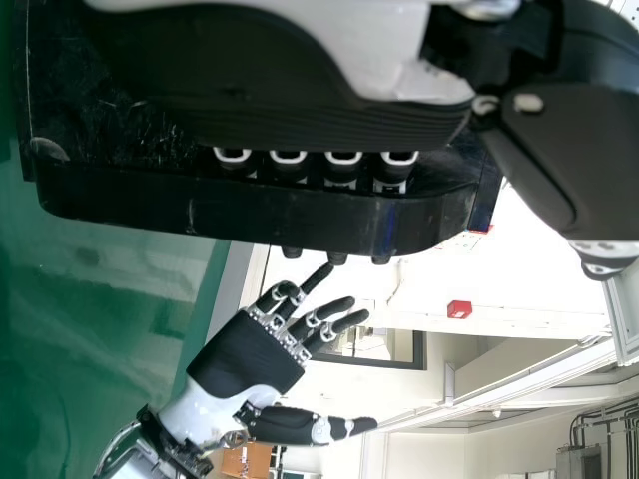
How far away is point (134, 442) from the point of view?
24.4 cm

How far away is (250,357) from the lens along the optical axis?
258 mm

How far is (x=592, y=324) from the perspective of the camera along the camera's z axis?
1.441 meters

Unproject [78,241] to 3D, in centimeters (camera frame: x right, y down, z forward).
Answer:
(-18.4, 1.0, 25.1)

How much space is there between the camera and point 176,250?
0.478 metres

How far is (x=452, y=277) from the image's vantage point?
1207 millimetres

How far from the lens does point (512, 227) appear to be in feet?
3.240

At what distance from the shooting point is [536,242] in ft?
3.391

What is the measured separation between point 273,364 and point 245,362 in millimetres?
20

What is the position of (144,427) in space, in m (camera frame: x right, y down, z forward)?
(-0.140, 0.152, 0.252)

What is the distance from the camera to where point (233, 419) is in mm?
252

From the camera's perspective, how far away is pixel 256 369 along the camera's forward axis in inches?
10.18

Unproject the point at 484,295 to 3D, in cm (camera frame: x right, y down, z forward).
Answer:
(55.7, 23.6, 128.4)
